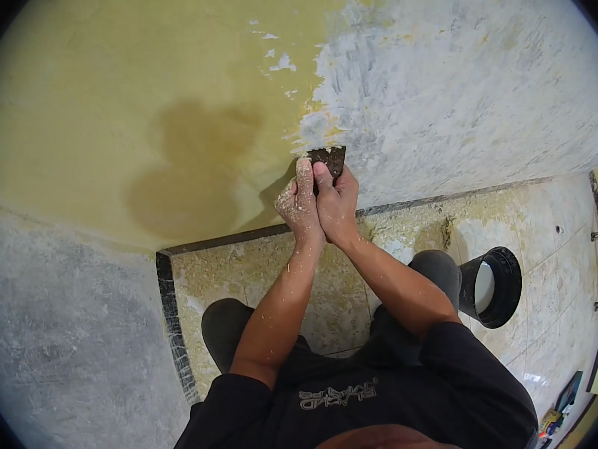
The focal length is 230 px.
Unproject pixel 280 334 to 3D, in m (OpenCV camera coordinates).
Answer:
(-0.029, 0.169, 0.326)

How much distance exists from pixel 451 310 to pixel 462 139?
0.949 feet

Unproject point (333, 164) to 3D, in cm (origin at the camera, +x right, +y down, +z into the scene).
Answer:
(5.0, -8.8, 32.3)

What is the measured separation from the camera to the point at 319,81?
0.184 meters

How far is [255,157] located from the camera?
0.984 feet

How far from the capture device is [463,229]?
2.349 ft

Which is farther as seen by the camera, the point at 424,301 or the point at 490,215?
the point at 490,215

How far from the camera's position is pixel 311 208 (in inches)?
12.65

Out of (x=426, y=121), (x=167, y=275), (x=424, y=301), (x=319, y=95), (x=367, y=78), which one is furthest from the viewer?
(x=167, y=275)

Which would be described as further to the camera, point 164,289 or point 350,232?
point 164,289

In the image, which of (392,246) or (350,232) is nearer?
(350,232)

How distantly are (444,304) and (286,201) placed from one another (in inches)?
11.66

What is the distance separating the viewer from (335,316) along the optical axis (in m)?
0.697

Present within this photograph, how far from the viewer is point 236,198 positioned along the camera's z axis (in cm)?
43.3

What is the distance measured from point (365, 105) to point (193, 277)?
2.570ft

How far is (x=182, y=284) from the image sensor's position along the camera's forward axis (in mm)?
760

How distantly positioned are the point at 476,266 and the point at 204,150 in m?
0.671

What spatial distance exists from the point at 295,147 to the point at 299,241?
0.136m

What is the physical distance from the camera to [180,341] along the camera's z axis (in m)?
0.693

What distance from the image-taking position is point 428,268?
358 mm

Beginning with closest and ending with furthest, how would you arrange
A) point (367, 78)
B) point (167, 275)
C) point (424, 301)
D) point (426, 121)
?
1. point (367, 78)
2. point (426, 121)
3. point (424, 301)
4. point (167, 275)

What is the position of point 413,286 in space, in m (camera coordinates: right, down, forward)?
(0.175, 0.095, 0.311)

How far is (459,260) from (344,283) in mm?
457
